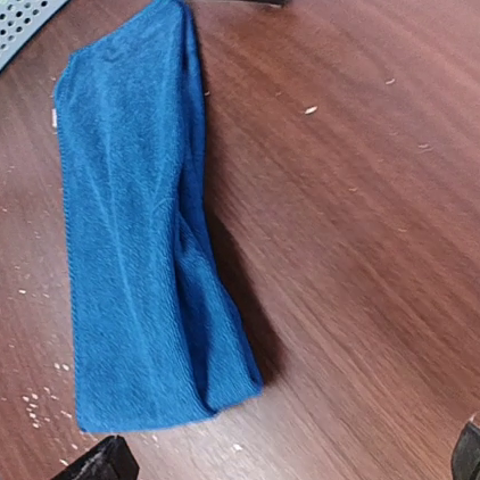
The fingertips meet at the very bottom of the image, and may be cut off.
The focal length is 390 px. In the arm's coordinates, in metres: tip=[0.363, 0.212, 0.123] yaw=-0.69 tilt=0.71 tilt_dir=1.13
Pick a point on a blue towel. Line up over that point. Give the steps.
Blue towel: at (164, 358)
Spot straight below the gripper: (336, 413)
Error right in the picture: about -0.087 m
Error up in the picture: about 0.029 m
Picture right, in the arm's axes = (cos(yaw), sin(yaw)) = (cos(-0.69), sin(-0.69)) = (0.771, -0.637)
Picture up, in the arm's axes = (-sin(yaw), cos(yaw)) = (0.637, 0.771)
Move = error right * picture right + error up * picture up = -0.087 * (0.771, -0.637) + 0.029 * (0.637, 0.771) = (-0.049, 0.078) m
New position = tip + move = (0.363, 0.212) + (-0.049, 0.078) = (0.314, 0.290) m
Length of the move = sqrt((-0.049)^2 + 0.078^2) = 0.092 m
Lined up already (within 0.02 m)? 0.092 >= 0.02, so no
